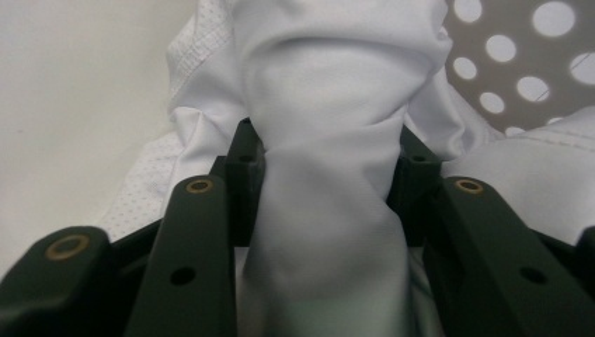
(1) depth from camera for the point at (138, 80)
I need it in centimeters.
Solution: 11.8
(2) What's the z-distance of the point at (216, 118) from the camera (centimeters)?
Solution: 11.0
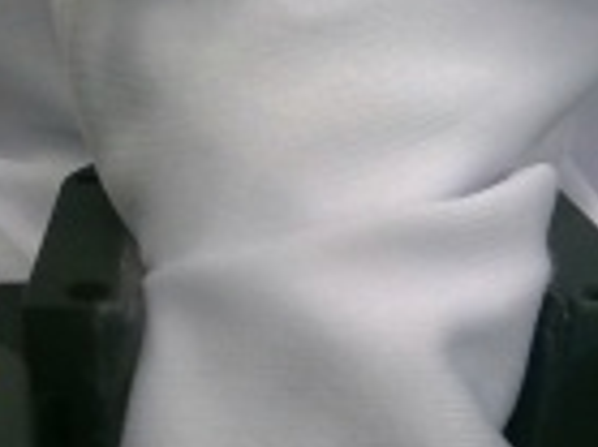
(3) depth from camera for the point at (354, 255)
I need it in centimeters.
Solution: 8.2
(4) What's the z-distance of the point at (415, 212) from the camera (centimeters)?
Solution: 8.4
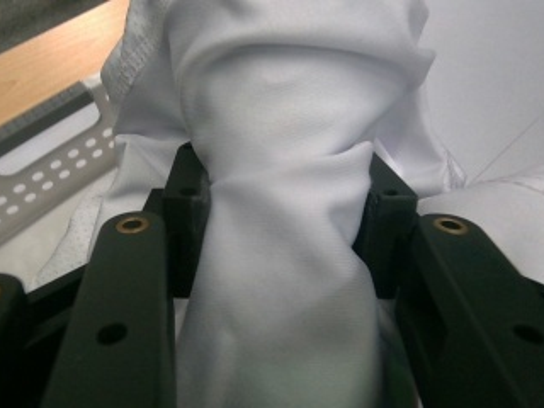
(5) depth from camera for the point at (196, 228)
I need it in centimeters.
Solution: 8.2
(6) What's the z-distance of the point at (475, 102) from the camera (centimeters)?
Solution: 38.2
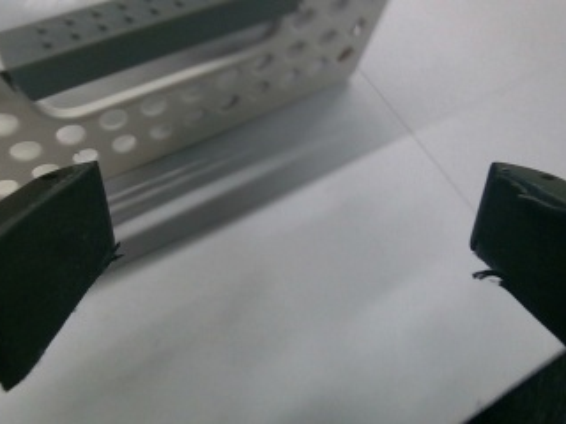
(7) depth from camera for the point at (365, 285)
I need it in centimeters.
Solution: 15.4
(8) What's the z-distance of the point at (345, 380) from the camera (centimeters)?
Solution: 13.9
